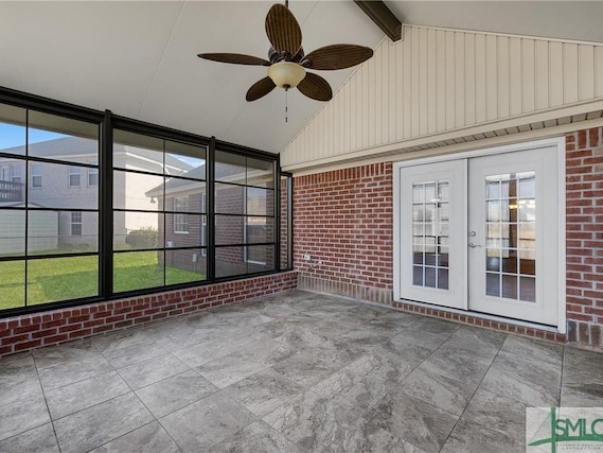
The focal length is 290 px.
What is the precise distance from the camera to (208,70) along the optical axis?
356 centimetres

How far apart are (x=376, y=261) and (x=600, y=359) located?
2.58 meters

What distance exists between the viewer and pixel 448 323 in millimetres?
3811

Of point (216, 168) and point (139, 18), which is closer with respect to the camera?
point (139, 18)

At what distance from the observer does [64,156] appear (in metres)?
3.52

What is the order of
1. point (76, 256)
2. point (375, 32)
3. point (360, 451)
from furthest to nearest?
point (375, 32)
point (76, 256)
point (360, 451)

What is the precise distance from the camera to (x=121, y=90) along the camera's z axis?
335 centimetres

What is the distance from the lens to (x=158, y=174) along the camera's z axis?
418 centimetres

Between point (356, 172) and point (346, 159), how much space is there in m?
0.33

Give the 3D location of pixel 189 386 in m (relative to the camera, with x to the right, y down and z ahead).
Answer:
(-0.89, 1.26, 2.25)

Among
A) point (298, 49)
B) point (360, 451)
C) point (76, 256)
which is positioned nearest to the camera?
point (360, 451)

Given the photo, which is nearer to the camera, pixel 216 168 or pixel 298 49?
pixel 298 49

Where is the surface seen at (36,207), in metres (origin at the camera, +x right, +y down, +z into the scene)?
(-3.00, -0.22, 3.18)

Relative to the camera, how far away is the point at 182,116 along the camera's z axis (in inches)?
158

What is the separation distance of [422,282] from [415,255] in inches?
16.1

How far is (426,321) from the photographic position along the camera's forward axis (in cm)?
384

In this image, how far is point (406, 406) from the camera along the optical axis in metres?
2.03

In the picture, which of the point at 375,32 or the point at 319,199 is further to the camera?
the point at 319,199

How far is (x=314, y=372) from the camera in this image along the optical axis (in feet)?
8.14

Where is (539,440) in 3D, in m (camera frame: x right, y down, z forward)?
(1.40, 1.26, 1.72)

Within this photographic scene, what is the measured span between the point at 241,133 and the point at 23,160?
277 cm

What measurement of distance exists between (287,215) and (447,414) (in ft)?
14.2

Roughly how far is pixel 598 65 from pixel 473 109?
1.02 m
